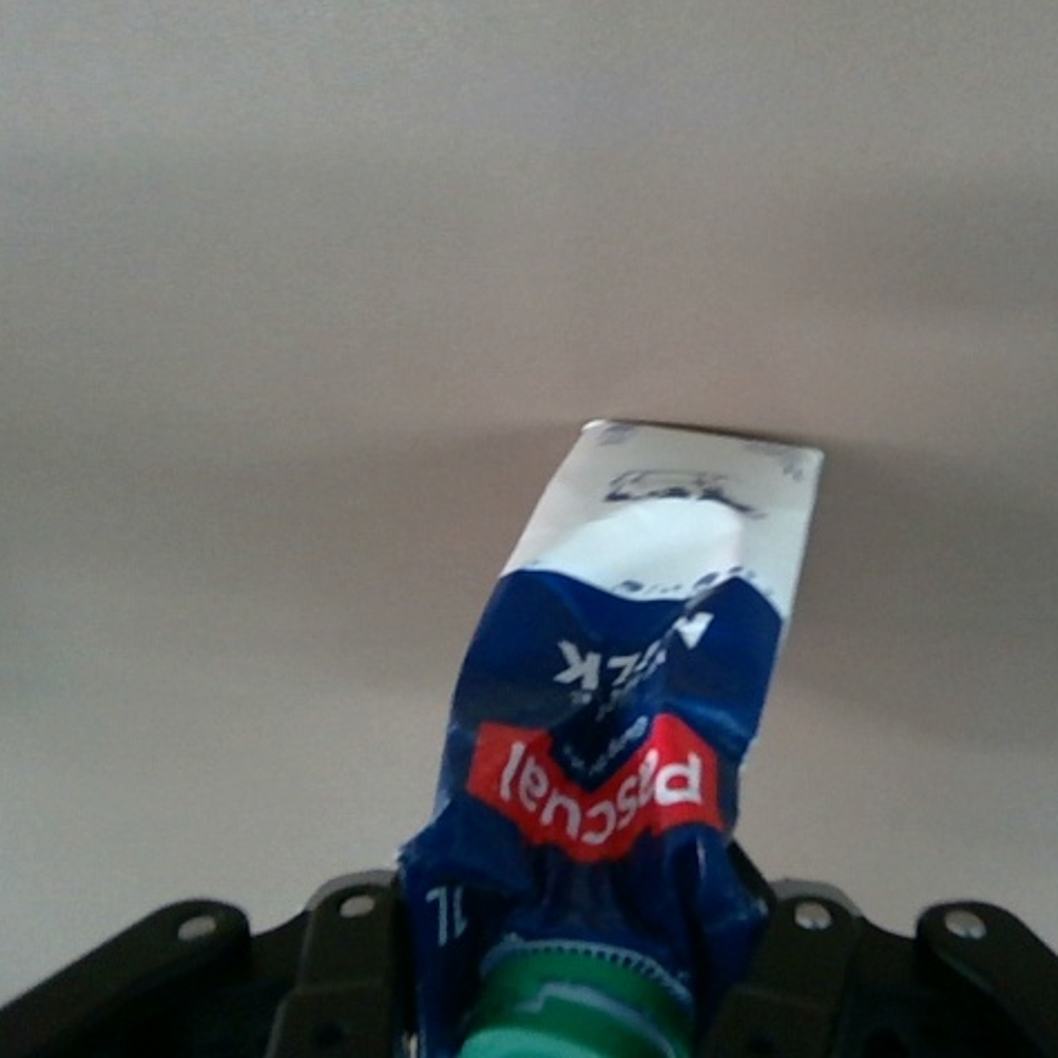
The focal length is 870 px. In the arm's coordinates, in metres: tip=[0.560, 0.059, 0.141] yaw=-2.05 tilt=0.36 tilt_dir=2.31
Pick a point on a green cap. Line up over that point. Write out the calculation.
Green cap: pixel (550, 1003)
Where the gripper would land: (665, 519)
Gap right in the image ≈ 0.004 m
Gap up in the image ≈ 0.025 m, ignoring height (the point only appears below the landing spot because of the viewpoint)
Image right, in the arm's axes = (cos(yaw), sin(yaw)) = (cos(-2.05), sin(-2.05)) = (-0.461, -0.887)
Image up, in the arm's axes = (-sin(yaw), cos(yaw)) = (0.887, -0.461)
Move = gap right × image right + gap up × image up = 0.004 × (-0.461, -0.887) + 0.025 × (0.887, -0.461) = (0.020, -0.015) m
Target = tip + move = (0.560, 0.059) + (0.020, -0.015) = (0.580, 0.044) m
Length of the move = √(0.020² + (-0.015)²) = 0.025 m
Already lined up (within 0.02 m)? 0.025 ≥ 0.02, so no
